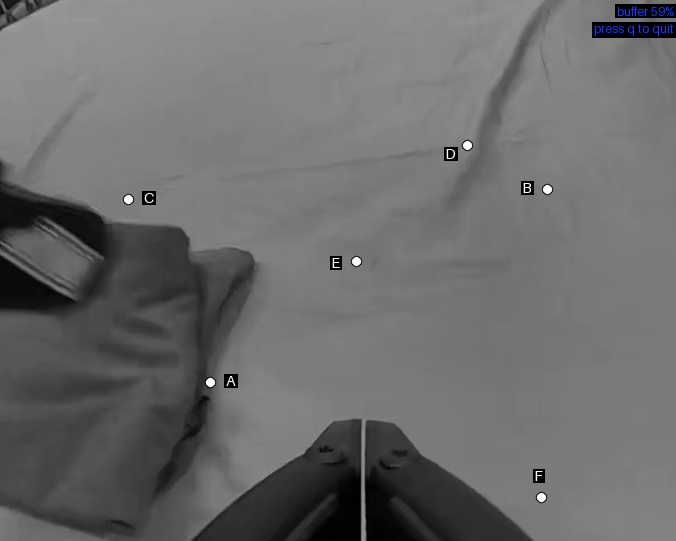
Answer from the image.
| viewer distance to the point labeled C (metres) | 0.38 |
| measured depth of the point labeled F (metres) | 0.19 |
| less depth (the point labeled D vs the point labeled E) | point labeled E |
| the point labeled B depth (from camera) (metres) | 0.30 |
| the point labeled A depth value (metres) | 0.26 |
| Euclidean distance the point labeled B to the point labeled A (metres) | 0.26 |
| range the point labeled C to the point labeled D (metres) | 0.30 |
